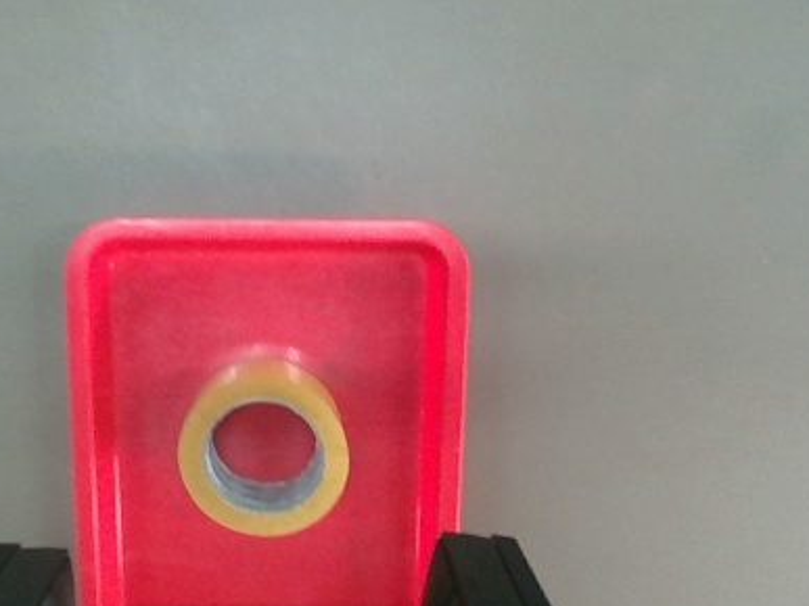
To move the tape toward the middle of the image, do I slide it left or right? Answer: Right.
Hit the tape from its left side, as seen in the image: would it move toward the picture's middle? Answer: Yes.
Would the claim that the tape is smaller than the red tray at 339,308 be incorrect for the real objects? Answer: No.
